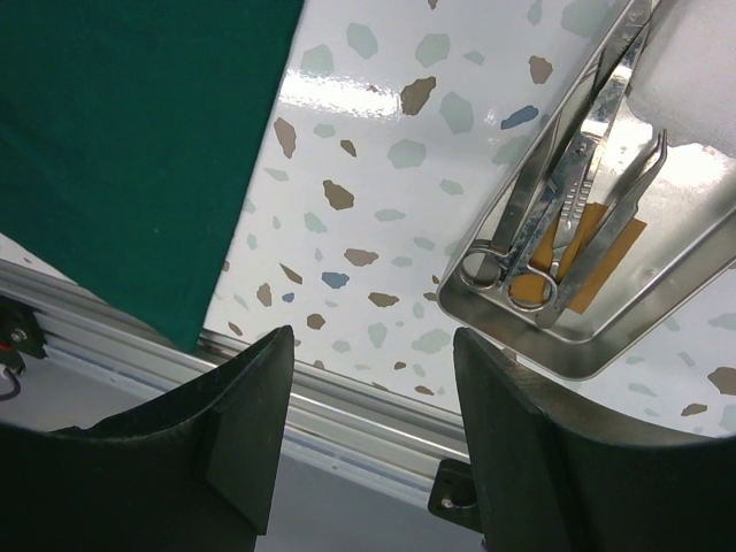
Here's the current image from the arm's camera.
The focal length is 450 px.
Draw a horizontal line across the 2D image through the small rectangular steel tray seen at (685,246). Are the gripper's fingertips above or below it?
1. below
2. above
1
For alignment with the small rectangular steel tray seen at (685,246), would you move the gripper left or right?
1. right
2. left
1
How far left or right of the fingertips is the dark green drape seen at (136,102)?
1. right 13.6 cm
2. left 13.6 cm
2
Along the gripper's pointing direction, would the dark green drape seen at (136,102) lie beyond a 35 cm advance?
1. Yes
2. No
2
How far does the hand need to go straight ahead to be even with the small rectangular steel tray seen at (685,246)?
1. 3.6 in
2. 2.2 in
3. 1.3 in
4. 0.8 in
2
